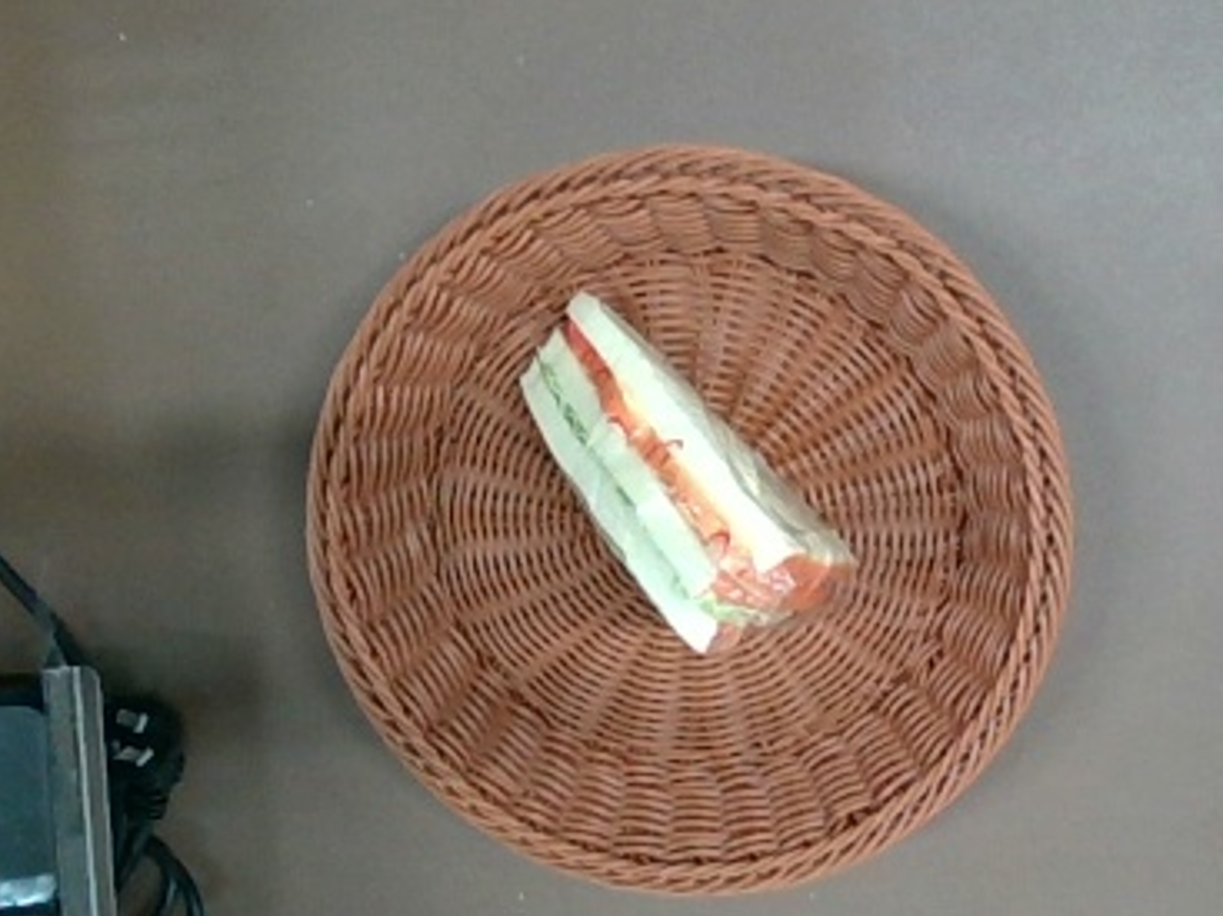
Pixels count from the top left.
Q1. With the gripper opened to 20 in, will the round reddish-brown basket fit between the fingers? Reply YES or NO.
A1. YES

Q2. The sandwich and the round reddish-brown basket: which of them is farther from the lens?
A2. round reddish-brown basket

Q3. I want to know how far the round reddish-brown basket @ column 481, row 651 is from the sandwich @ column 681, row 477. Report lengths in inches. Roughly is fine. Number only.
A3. 6

